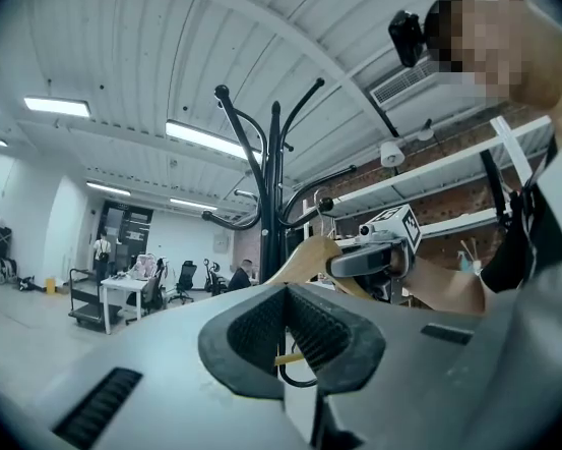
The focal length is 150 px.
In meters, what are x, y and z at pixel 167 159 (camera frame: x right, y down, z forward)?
(-2.129, -1.182, 2.311)

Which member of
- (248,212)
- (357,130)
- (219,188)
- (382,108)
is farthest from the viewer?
(248,212)

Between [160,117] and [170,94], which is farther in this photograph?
[160,117]

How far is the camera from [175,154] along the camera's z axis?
189.3 cm

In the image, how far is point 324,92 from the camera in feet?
3.706

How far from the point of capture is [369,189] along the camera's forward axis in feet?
4.053

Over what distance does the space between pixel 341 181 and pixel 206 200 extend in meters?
3.428

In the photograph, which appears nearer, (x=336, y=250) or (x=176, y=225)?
(x=336, y=250)

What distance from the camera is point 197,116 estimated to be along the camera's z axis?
150.6cm

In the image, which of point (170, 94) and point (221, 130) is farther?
point (221, 130)

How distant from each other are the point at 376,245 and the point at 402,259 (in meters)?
0.045

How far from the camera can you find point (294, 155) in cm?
234.8

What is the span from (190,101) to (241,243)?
4.293 m

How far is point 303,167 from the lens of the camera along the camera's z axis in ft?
8.793

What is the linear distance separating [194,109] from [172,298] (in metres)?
4.375

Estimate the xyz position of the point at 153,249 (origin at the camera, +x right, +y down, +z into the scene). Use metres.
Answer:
(-4.098, 0.883, 4.148)

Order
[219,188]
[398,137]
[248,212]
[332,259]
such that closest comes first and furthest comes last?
[332,259] < [398,137] < [219,188] < [248,212]

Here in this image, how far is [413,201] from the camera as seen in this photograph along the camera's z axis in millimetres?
1362

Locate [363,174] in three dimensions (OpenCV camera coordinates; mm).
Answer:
(1182, -706, 1963)

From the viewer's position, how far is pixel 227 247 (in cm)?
539.8

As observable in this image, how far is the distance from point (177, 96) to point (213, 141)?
711mm

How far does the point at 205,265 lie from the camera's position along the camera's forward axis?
385.9cm

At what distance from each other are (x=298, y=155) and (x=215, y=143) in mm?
1340
